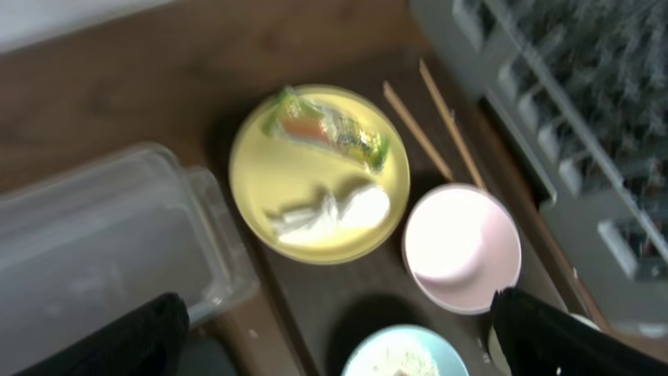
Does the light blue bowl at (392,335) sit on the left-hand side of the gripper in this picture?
Nope
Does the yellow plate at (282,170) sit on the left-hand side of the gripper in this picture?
Yep
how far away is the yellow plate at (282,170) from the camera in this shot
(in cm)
Roughly 36.5 cm
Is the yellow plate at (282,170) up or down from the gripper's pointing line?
Down
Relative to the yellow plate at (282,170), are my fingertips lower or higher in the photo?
Lower
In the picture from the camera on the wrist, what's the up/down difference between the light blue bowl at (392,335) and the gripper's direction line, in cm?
Down 19.0 cm
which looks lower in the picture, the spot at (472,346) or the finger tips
The spot at (472,346)
